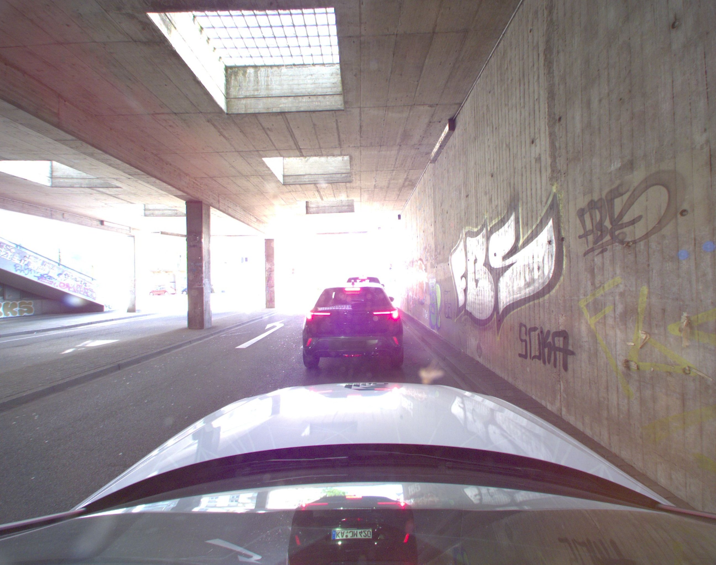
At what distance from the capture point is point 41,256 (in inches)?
556

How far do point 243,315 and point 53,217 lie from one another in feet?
29.4

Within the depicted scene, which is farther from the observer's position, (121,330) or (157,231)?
(157,231)

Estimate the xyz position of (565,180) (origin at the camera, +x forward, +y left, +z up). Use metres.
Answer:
(2.65, -2.01, 0.98)

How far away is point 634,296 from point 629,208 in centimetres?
66

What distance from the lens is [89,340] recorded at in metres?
7.64

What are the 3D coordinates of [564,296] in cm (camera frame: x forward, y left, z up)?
(271, -204, -16)

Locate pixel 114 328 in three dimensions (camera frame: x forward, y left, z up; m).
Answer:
(10.11, 9.37, -1.77)

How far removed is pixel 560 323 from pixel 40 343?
12159 mm

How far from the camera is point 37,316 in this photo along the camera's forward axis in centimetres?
1327

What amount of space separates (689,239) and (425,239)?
6.81 metres

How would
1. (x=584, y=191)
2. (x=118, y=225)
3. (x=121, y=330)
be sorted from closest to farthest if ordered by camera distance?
(x=584, y=191) < (x=121, y=330) < (x=118, y=225)

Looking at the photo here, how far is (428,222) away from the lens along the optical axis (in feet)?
26.5

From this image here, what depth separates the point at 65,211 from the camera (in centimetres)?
1182

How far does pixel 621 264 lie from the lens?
6.96 ft

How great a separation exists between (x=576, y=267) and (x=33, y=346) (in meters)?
11.9

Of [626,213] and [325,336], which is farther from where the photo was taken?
[325,336]

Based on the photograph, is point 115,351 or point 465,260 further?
point 115,351

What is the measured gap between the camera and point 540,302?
10.1ft

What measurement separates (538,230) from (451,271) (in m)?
3.08

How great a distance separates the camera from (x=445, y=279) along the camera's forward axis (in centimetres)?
655

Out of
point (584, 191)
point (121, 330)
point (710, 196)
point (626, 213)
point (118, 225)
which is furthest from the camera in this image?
point (118, 225)

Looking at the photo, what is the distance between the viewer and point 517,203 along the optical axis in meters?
3.48
